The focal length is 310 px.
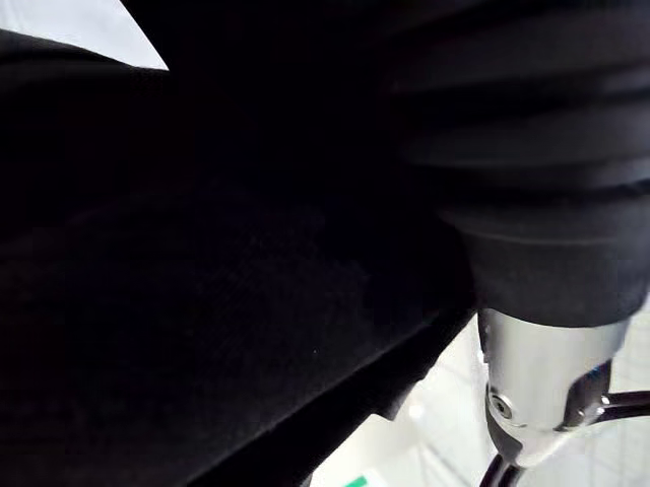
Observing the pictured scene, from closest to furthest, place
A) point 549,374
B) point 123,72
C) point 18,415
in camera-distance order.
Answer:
point 18,415, point 549,374, point 123,72

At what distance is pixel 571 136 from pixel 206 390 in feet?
0.299

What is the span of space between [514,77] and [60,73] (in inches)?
5.72

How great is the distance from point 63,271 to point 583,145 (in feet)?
0.387

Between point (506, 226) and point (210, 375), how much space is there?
77mm

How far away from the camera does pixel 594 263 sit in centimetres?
6.9

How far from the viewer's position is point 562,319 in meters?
0.076

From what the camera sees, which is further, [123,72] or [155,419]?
[123,72]

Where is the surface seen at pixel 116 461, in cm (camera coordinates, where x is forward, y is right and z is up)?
(6.1, -4.3, -4.2)

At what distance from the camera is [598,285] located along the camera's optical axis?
71 mm

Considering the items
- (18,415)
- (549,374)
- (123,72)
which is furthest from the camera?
(123,72)

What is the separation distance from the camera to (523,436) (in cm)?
8.2

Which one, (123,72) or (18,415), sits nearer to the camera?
(18,415)

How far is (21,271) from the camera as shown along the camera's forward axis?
73 mm

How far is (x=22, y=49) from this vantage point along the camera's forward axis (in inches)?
4.72

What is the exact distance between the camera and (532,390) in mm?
81

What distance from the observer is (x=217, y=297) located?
78mm

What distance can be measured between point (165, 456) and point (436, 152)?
9.0 centimetres

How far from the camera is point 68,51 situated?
137 mm

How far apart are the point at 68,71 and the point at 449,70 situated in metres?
0.133

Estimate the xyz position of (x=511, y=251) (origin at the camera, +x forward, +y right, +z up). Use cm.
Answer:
(7.5, 4.4, 0.1)

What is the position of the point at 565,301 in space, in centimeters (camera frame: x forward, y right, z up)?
(7.5, 5.7, -1.2)
